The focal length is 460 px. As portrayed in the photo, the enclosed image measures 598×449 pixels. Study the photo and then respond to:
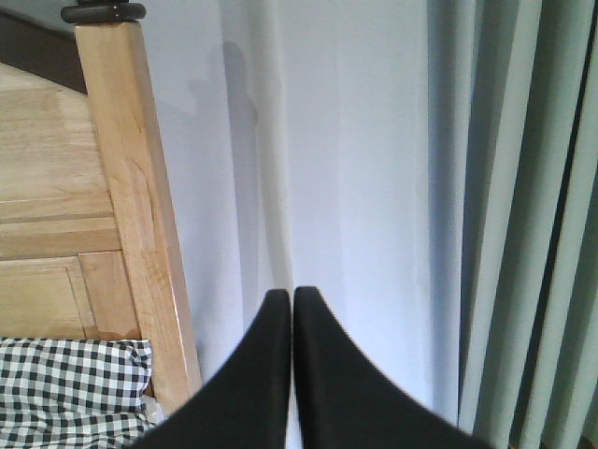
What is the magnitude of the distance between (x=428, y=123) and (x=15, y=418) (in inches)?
28.99

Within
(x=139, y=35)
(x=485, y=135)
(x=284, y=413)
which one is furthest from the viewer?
(x=485, y=135)

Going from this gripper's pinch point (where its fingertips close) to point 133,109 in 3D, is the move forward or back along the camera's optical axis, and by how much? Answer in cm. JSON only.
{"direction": "forward", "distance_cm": 45.6}

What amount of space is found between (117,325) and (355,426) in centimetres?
71.2

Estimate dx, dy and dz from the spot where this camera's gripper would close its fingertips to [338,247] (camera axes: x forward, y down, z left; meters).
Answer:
(0.643, 0.041, -0.079)

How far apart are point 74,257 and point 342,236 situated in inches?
15.92

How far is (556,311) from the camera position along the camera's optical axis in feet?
2.925

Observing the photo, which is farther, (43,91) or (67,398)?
(67,398)

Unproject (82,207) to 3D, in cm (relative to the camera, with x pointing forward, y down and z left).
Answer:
(63.5, 0.4, 28.2)

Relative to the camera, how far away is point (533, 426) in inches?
39.45

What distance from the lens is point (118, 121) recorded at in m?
0.579

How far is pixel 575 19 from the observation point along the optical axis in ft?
2.353

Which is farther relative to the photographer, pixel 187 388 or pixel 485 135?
pixel 485 135

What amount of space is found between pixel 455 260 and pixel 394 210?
0.648 ft

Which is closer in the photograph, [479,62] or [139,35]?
[139,35]

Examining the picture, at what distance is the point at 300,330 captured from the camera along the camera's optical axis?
97 millimetres

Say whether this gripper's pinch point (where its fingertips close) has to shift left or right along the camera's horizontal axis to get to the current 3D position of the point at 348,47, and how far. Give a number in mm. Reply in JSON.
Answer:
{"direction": "right", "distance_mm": 84}

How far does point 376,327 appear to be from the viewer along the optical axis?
2.605 ft

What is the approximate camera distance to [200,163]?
75.6 cm

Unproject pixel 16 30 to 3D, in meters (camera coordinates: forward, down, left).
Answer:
(0.555, -0.206, 0.324)

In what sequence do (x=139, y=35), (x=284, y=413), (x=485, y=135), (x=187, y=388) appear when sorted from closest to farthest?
1. (x=284, y=413)
2. (x=139, y=35)
3. (x=187, y=388)
4. (x=485, y=135)

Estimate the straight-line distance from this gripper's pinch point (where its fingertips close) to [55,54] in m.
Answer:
0.565

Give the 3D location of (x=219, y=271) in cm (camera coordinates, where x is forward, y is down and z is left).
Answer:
(79.9, 11.6, 12.2)

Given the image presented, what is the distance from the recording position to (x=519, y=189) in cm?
86.5

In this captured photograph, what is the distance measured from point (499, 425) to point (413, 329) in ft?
1.445

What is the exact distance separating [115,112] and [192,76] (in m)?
0.175

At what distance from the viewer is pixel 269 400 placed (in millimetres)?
71
